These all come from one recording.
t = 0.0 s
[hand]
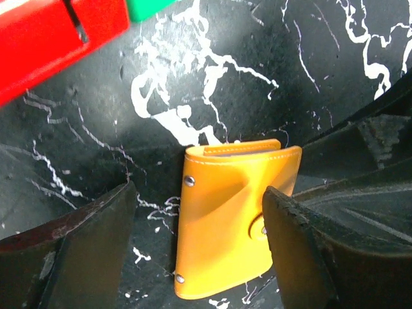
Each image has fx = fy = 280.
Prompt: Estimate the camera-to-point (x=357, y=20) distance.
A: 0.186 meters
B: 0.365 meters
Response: A: 0.186 meters

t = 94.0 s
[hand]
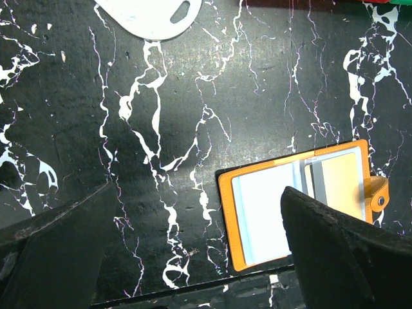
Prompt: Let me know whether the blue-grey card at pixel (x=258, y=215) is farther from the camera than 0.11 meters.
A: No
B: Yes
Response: B: Yes

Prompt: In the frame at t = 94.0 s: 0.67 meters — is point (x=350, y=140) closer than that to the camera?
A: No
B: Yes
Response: B: Yes

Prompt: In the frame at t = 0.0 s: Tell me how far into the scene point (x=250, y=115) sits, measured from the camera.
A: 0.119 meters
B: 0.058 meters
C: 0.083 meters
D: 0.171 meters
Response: D: 0.171 meters

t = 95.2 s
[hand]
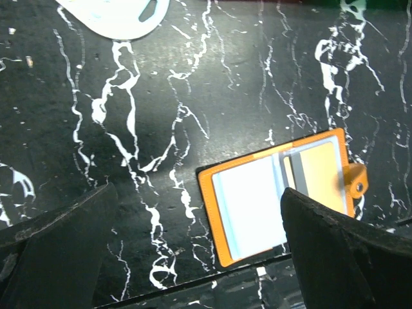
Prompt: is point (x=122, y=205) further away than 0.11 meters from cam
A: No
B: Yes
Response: B: Yes

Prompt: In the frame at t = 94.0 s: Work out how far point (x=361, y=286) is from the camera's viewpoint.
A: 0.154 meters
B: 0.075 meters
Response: B: 0.075 meters

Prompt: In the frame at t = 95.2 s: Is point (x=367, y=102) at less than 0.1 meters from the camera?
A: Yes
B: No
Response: B: No

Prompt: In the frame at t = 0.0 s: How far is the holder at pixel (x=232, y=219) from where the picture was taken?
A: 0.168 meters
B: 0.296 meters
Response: A: 0.168 meters

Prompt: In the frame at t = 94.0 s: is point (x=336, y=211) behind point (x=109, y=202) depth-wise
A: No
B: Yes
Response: A: No

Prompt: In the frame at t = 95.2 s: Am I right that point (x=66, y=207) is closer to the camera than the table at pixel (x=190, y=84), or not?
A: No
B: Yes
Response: B: Yes

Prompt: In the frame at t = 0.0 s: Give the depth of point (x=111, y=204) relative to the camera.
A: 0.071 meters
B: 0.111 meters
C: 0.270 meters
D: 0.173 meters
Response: B: 0.111 meters

